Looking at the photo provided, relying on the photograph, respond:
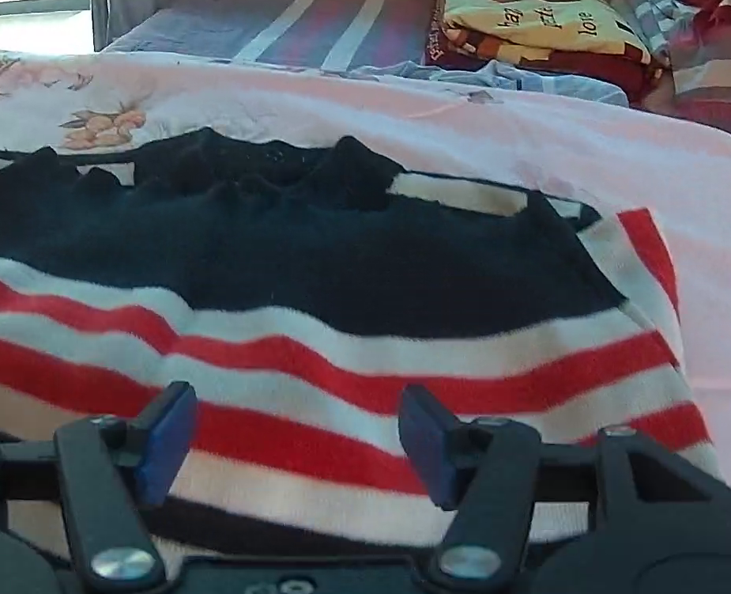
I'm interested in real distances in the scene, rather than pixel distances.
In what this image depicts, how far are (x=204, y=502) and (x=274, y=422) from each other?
37mm

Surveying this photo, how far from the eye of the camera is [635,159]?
0.385 metres

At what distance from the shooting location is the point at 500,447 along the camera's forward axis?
0.093 m

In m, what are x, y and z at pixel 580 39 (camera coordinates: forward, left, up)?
(1.093, -0.462, 0.525)

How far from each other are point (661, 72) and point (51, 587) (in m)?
1.349

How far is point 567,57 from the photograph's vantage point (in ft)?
3.601

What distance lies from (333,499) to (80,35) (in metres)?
2.973

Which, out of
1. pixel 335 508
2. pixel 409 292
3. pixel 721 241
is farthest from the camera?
pixel 721 241

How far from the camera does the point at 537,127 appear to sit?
40.2 centimetres

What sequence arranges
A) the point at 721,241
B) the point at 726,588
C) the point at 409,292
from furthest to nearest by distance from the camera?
the point at 721,241 → the point at 409,292 → the point at 726,588

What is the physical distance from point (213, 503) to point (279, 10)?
157.7 centimetres

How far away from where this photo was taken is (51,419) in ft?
0.596

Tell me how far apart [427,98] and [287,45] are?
97.3 cm

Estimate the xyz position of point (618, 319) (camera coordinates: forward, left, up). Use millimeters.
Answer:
(229, -105, -10)

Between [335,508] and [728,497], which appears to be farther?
[335,508]

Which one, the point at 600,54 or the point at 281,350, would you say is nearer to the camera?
the point at 281,350

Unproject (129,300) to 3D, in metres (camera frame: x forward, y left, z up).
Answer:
(0.229, 0.096, -0.002)

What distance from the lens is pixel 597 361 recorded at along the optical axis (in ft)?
0.702

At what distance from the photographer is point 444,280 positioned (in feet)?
0.844

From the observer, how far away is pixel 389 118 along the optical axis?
1.326 feet

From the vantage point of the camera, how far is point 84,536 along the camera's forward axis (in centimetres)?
6.1

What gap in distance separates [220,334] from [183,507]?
2.74 inches

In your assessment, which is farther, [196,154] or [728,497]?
[196,154]
